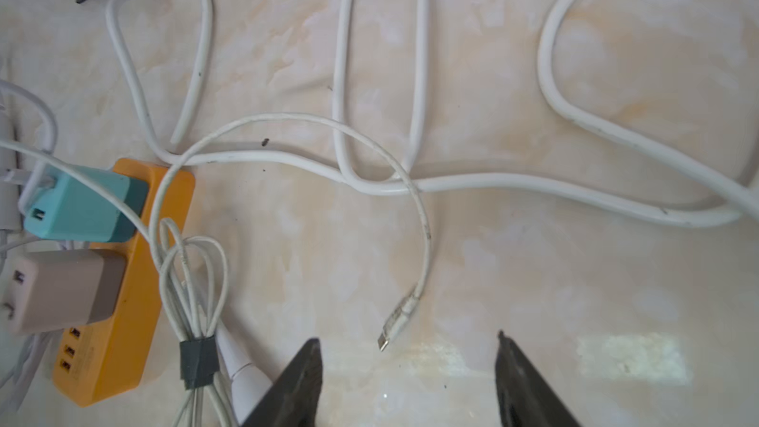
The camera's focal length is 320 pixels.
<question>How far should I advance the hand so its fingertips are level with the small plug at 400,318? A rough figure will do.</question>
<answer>6 cm</answer>
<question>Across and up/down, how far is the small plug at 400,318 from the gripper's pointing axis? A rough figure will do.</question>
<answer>left 1 cm / down 6 cm</answer>
